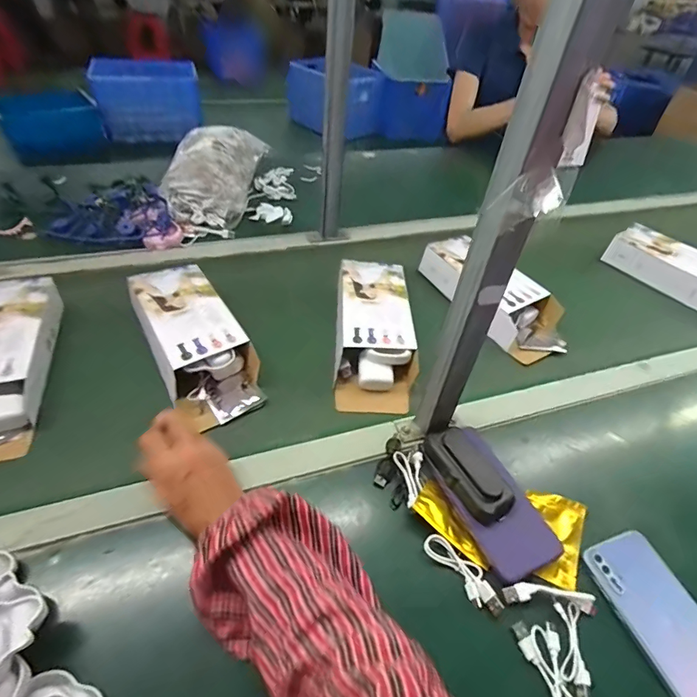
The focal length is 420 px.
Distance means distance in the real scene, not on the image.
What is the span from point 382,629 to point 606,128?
1.44 metres

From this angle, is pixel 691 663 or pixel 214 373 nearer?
pixel 691 663

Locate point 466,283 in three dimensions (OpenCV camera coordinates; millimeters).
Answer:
(103, -56, 369)

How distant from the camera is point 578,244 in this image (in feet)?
2.68

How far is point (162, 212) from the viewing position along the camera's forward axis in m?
0.73

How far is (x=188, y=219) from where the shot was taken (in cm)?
74.7

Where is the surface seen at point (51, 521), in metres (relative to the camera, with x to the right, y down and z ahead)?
(-0.288, 0.168, 0.411)

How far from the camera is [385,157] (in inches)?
43.59

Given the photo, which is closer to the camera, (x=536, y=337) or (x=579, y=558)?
(x=579, y=558)

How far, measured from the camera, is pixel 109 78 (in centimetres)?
191.3

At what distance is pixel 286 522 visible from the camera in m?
0.38

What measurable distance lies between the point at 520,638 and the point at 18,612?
1.359ft

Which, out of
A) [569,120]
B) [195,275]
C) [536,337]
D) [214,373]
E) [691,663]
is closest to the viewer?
[569,120]

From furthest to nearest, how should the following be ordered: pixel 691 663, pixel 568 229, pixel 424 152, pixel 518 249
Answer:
pixel 424 152 > pixel 568 229 > pixel 691 663 > pixel 518 249

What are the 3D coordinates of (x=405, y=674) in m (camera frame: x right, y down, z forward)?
(0.035, 0.200, 0.260)

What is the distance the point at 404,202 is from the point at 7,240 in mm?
922

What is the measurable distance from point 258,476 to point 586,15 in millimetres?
461

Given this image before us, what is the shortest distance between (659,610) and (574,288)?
55.5cm

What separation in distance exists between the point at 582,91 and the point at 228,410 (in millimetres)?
447

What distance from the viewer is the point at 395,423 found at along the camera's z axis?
20.37 inches

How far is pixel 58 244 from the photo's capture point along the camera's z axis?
32.30 inches

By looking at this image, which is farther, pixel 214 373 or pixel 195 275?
pixel 195 275

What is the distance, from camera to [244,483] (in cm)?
46.6
